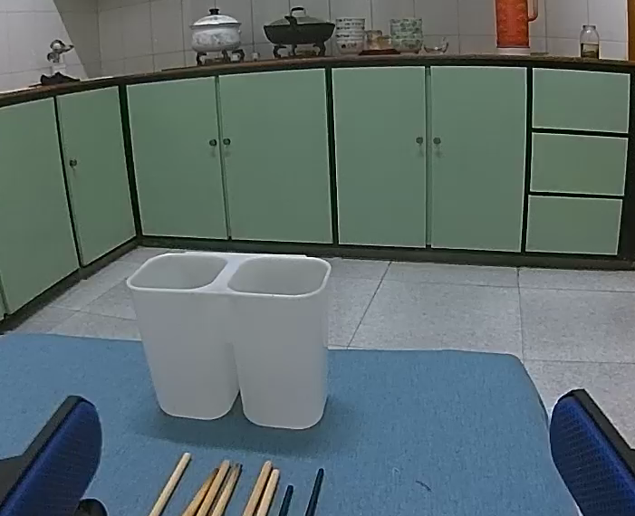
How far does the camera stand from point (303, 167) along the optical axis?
217.1cm

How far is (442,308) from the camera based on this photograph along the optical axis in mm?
1772

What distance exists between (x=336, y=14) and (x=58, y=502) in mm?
2614

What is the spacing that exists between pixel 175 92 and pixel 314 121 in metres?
0.62

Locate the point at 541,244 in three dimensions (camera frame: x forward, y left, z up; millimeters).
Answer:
(1990, -847, 45)

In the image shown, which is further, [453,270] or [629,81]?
[453,270]

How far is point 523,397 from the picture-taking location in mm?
450

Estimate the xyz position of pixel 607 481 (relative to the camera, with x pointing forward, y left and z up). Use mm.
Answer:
(85, -52, -41)

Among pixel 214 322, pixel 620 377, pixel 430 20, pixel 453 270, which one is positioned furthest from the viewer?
pixel 430 20

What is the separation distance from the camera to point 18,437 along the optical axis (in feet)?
1.36

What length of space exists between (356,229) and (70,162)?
1168mm

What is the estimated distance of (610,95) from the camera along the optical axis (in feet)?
5.63

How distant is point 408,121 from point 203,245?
105.5 centimetres

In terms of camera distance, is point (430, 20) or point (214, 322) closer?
point (214, 322)

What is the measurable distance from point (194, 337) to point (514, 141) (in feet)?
5.74

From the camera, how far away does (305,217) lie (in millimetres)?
2246

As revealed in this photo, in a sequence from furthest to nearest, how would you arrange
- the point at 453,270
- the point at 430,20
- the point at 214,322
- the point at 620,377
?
the point at 430,20, the point at 453,270, the point at 620,377, the point at 214,322

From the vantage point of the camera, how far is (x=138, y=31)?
2.73 meters

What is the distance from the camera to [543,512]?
0.32 m

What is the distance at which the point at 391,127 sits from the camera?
2.01 metres

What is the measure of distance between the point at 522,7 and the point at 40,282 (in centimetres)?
202.5

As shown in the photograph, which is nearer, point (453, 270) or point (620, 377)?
point (620, 377)

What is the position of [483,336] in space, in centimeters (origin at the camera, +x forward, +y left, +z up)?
(157.6, -48.6, -23.3)
